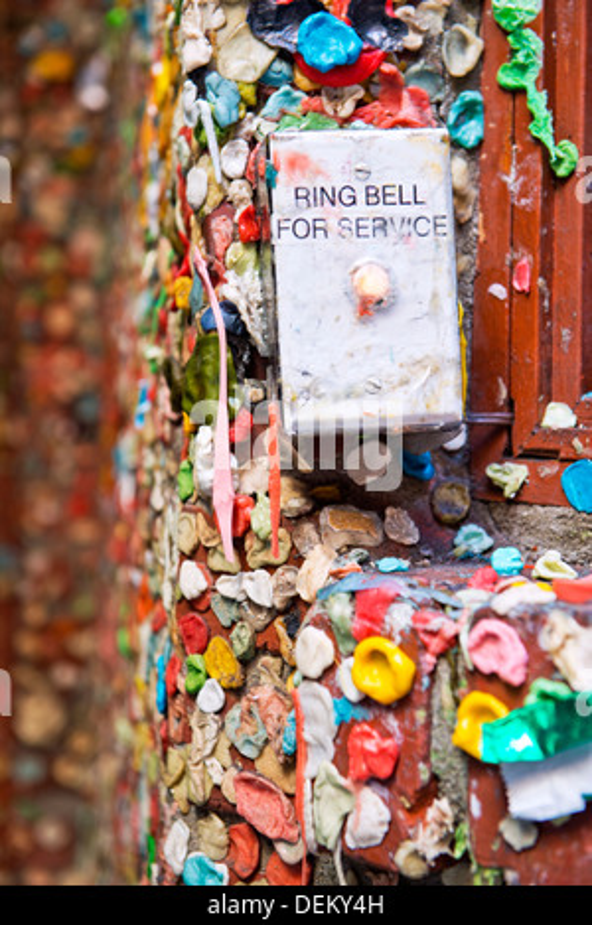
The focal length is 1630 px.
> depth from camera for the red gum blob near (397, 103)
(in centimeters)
Its depth is about 66.7 centimeters.
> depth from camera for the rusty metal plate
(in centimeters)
Its depth is about 62.4 centimeters.
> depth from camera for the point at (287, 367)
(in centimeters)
Its depth is about 62.2 centimeters.
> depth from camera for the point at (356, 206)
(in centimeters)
Its depth is about 62.7 centimeters.
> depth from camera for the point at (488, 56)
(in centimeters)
Its depth is about 67.5 centimeters.
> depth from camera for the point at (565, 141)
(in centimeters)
Its depth is about 65.6 centimeters.
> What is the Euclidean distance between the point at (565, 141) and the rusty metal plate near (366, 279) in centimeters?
Approximately 10.5 centimeters.
